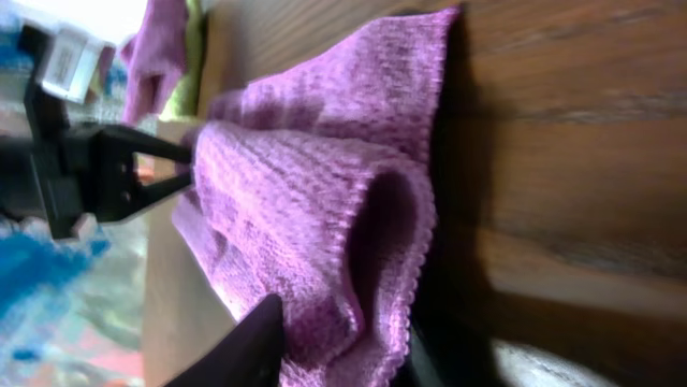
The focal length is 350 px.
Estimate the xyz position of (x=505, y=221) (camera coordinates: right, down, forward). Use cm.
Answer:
(3.5, 0.6, 7.4)

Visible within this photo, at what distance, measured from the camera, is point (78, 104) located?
22.4 cm

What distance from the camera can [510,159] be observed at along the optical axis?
7.4cm

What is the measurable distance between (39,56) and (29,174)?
73 mm

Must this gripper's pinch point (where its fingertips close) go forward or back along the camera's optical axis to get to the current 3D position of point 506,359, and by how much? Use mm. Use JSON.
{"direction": "back", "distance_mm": 23}

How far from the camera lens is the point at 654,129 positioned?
0.054 m

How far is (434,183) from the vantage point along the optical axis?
0.091 metres

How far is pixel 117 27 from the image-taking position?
917 millimetres

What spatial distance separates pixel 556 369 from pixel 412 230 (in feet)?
0.122

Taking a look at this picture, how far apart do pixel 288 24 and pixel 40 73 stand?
152 millimetres

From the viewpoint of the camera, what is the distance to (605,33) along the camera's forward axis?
0.197ft

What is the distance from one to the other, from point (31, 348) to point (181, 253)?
0.976 meters

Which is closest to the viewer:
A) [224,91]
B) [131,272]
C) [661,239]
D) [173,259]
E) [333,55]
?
[661,239]

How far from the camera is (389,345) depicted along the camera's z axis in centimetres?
7.7

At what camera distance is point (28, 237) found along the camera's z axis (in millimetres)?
974

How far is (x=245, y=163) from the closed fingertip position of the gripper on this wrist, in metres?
0.066

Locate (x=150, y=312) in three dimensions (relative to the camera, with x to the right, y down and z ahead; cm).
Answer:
(-38.9, 24.7, 71.1)

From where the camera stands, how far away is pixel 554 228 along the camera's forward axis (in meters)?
0.065

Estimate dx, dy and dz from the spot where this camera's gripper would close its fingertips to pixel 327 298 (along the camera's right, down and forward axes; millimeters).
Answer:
(-3, -8, -7)

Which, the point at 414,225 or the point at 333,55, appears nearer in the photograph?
the point at 414,225

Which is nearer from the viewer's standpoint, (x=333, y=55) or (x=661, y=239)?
(x=661, y=239)

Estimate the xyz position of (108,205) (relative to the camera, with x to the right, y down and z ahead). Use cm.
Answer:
(-16.3, 1.0, 24.3)

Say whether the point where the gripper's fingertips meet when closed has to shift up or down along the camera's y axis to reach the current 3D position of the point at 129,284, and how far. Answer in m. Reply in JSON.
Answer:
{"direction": "down", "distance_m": 0.261}

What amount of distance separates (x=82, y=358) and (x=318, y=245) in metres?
1.343

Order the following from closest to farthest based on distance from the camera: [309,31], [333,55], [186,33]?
[333,55] → [309,31] → [186,33]

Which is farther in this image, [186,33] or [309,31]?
[186,33]
